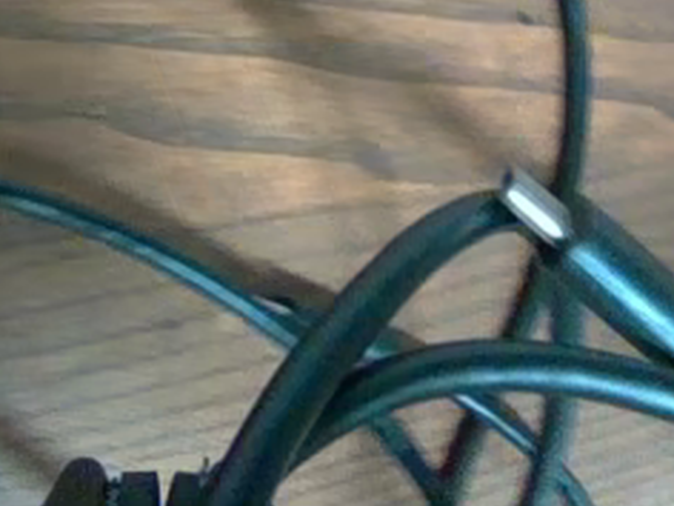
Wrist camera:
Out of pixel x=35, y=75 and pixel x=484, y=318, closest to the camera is pixel x=35, y=75.
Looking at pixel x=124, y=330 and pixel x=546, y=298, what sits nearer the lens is pixel x=124, y=330.
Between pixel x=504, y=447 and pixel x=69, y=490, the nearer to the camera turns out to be pixel x=69, y=490.
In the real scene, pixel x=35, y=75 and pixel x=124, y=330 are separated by 45 mm, point to point.
